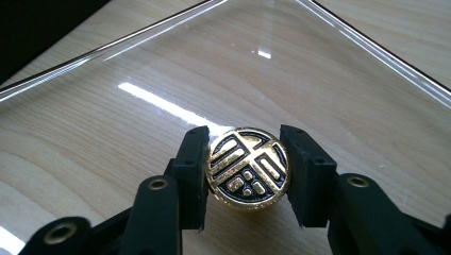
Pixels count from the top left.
**Question:** Determine whether the round black-and-gold knob seen at column 248, row 173 is wider than 1.7 centimetres. Answer in JSON.
**Answer:** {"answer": true}

**Question:** Depth estimate for the round black-and-gold knob seen at column 248, row 173, please. Measure in cm. Answer in JSON.
**Answer:** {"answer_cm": 7.3}

